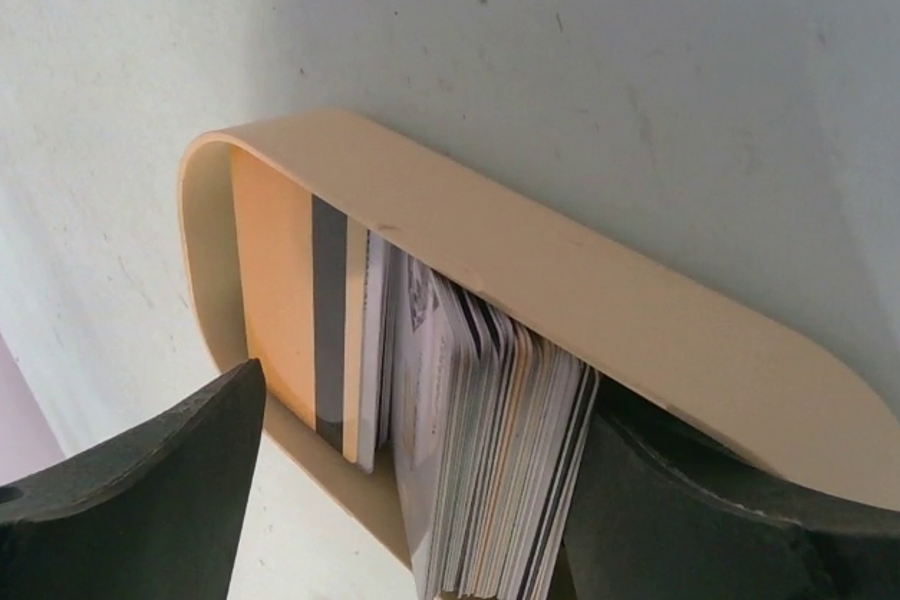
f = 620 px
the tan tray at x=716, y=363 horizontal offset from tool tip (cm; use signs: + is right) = 5.4
